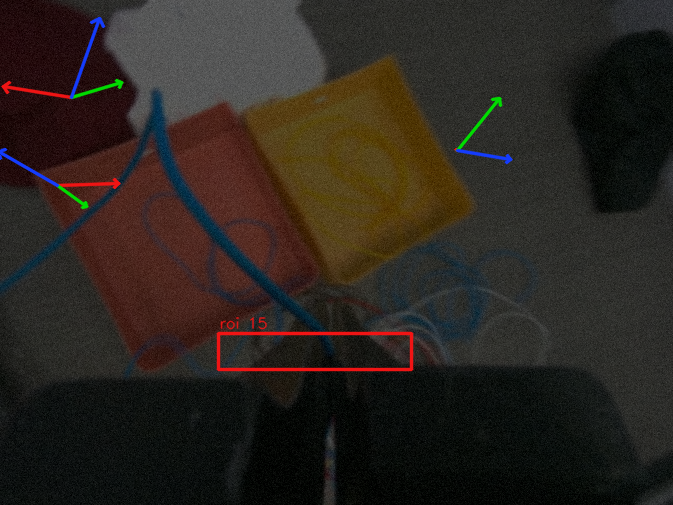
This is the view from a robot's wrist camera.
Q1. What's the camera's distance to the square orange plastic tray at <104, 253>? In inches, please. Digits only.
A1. 16.2

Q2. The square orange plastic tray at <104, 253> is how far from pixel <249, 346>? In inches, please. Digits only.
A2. 6.8

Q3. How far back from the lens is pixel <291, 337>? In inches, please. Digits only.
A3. 3.9

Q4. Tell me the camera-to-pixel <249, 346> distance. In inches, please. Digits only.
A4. 17.1

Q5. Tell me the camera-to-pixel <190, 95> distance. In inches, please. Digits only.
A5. 16.2

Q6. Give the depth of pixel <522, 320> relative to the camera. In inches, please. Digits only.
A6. 20.4

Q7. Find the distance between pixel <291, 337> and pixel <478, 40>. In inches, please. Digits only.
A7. 23.7

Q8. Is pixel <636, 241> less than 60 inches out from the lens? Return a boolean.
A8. true

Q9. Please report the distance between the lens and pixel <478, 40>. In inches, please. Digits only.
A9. 22.3

